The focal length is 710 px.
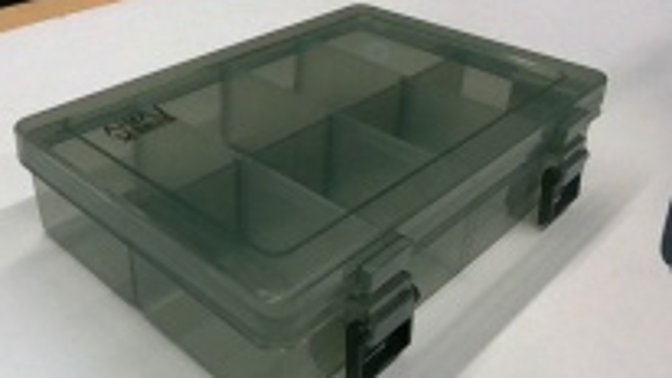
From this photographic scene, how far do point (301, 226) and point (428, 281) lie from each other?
0.155 feet

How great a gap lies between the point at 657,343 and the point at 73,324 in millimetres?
188

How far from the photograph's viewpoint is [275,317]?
175mm

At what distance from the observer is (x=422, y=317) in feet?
0.79

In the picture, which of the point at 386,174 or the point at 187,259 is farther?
the point at 386,174

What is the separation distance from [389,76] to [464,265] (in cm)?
9.2

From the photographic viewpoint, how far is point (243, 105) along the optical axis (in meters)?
0.30

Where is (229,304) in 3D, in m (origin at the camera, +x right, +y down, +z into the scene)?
(-0.028, 0.030, 0.182)

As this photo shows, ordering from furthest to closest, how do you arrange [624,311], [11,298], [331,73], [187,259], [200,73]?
[331,73] → [200,73] → [624,311] → [11,298] → [187,259]

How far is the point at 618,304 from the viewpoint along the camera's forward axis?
0.25 m

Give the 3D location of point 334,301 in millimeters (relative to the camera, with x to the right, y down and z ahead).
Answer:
(-1, 29, 189)

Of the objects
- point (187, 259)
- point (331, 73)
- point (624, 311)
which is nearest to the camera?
point (187, 259)

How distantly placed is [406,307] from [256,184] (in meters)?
0.07

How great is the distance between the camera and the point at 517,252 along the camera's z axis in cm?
27.6

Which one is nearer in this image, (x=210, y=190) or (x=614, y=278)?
(x=210, y=190)

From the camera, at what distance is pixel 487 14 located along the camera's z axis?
1.671 ft

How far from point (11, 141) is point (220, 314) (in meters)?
0.18

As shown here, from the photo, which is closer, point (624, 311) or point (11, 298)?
point (11, 298)

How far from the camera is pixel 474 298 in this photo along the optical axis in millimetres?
251

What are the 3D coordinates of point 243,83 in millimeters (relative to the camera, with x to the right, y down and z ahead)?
(-40, -45, 298)

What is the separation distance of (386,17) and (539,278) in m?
0.16

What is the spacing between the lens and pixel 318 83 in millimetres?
335

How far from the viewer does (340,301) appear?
0.19m
